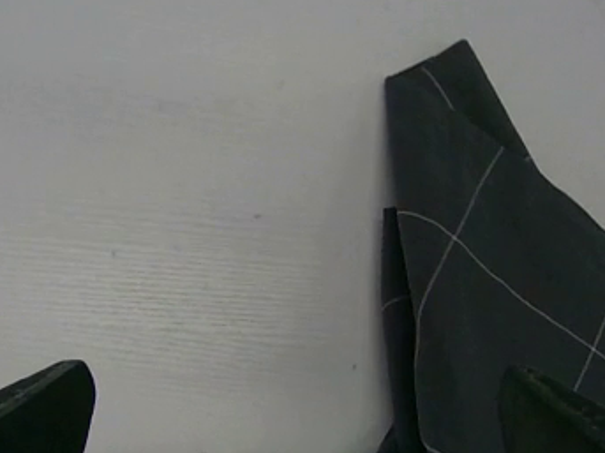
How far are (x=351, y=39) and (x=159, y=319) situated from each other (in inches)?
6.98

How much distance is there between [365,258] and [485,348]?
0.078 metres

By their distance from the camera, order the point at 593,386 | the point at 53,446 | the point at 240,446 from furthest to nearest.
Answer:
the point at 593,386
the point at 240,446
the point at 53,446

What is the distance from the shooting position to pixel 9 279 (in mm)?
326

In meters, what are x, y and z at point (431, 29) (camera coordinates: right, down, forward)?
(0.070, -0.107, 0.386)

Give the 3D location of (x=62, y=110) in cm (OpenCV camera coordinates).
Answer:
(-11.6, -5.6, 34.4)

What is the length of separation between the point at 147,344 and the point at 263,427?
69 mm

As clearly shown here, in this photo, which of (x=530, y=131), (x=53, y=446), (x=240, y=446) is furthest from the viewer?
(x=530, y=131)

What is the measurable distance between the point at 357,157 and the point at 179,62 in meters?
0.102

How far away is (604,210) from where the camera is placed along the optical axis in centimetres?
38.2

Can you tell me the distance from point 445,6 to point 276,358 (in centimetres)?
21.5

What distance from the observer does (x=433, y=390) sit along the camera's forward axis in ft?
1.114

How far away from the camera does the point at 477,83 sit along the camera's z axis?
0.384 metres

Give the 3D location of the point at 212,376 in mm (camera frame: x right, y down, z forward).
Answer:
(-44, 73, 331)

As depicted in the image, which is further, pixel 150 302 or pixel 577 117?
pixel 577 117

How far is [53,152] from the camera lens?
33.9 cm

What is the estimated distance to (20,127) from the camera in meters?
0.339

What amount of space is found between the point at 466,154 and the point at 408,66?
5.7cm

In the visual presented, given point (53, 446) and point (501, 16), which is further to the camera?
point (501, 16)

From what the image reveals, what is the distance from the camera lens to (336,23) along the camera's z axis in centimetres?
37.5

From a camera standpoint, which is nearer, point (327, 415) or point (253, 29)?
point (327, 415)

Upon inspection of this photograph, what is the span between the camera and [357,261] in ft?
1.156

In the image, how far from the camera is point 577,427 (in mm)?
101
